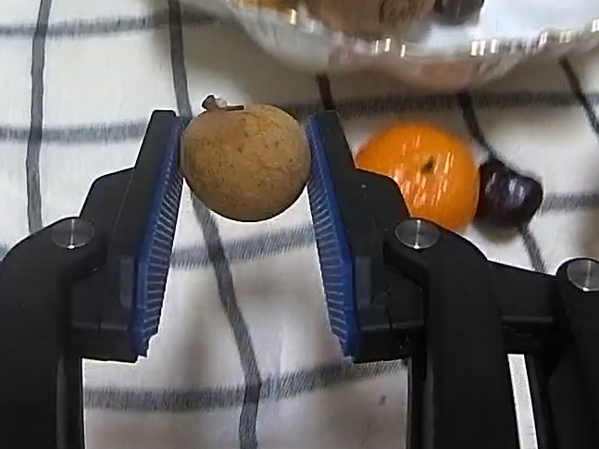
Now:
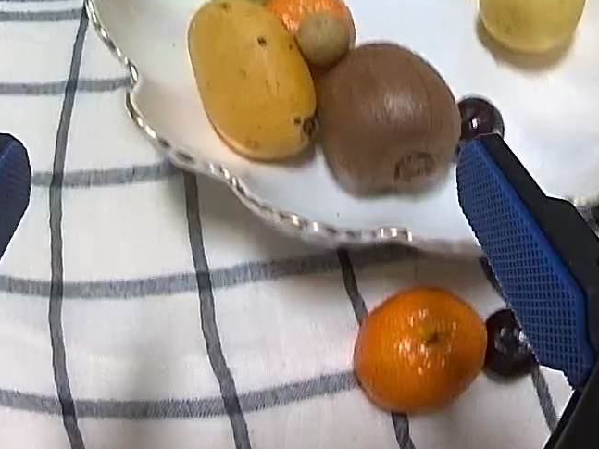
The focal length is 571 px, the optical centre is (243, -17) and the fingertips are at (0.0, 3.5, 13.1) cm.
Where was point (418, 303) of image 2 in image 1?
[410, 134]
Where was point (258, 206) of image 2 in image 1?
[251, 18]
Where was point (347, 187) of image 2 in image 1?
[331, 25]
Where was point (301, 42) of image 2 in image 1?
out of view
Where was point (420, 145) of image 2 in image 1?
out of view
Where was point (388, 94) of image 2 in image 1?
out of view
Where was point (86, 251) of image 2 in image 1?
[68, 95]
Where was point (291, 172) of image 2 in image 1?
[275, 11]
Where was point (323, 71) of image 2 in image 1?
out of view
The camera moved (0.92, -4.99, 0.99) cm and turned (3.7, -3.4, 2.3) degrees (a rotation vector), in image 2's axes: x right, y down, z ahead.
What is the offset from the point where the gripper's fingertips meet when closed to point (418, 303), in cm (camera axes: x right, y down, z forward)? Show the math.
Same point in image 1: (410, 134)
Lens distortion: too large to triangulate
Estimated depth ≈ 16.6 cm
Right of the camera ≈ 6.0 cm
Down from the camera ≈ 11.0 cm
Offset = (right, down, depth) - fingertips = (6.0, 11.0, 16.6) - (0.0, 3.5, 13.1) = (6.0, 7.5, 3.5) cm
If I closed now, would that point be between the fingertips? no
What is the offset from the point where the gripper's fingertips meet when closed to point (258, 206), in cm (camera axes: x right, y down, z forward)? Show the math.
Same point in image 1: (251, 18)
Lens distortion: too large to triangulate
Estimated depth ≈ 16.5 cm
Right of the camera ≈ 0.5 cm
Down from the camera ≈ 6.8 cm
Offset = (right, down, depth) - fingertips = (0.5, 6.8, 16.5) - (0.0, 3.5, 13.1) = (0.5, 3.3, 3.4) cm
If I closed now, would that point be between the fingertips? no
